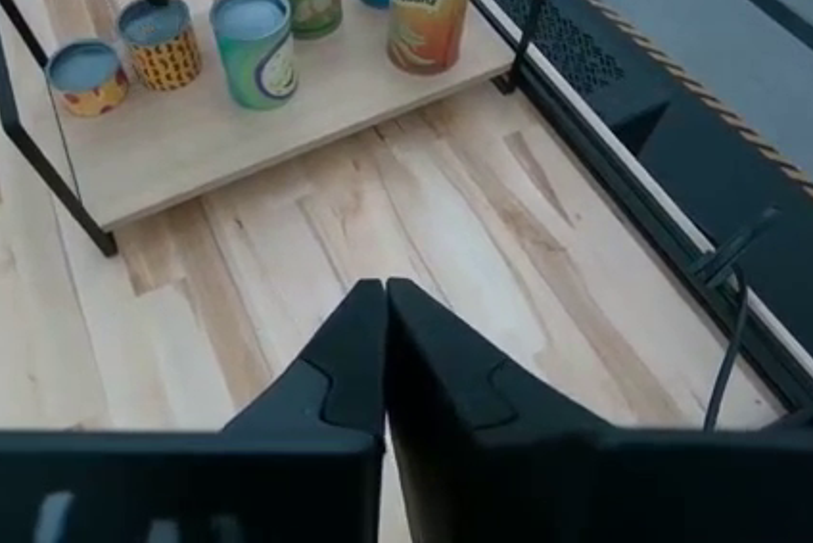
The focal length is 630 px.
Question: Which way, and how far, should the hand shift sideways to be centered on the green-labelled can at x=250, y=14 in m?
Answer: left by 0.073 m

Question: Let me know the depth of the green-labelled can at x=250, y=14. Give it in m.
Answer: 0.515 m

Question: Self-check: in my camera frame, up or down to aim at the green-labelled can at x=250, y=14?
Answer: up

